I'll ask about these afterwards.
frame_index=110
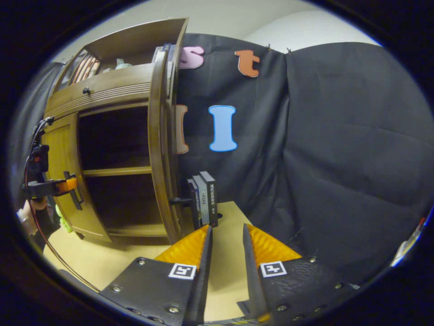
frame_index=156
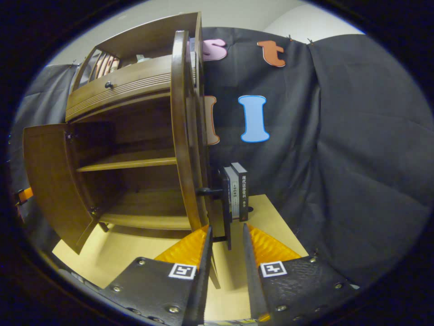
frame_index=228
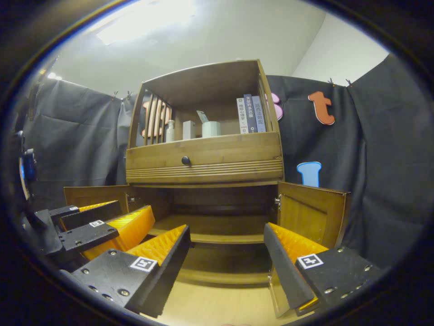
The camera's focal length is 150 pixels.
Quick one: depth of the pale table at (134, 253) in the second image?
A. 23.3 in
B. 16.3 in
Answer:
B. 16.3 in
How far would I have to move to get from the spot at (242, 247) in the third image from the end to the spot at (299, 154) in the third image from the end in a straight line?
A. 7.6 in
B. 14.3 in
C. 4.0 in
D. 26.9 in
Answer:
D. 26.9 in
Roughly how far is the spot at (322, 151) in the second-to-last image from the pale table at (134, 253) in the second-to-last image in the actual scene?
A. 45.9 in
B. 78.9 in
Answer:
A. 45.9 in
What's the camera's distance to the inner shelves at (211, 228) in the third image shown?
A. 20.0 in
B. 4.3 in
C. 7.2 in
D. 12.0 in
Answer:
A. 20.0 in
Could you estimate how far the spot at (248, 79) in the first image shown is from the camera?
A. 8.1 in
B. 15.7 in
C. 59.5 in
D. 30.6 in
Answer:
D. 30.6 in
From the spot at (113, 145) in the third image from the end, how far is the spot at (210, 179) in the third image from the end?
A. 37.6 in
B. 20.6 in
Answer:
B. 20.6 in
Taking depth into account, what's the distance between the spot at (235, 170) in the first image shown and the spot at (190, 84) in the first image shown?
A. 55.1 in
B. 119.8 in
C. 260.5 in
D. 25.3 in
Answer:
D. 25.3 in
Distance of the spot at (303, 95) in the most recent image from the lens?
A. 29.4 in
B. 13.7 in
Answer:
A. 29.4 in
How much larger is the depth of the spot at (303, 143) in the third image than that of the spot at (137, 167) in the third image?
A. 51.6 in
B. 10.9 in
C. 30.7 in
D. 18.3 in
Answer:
B. 10.9 in
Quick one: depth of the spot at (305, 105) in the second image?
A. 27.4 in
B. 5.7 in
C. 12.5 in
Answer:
A. 27.4 in
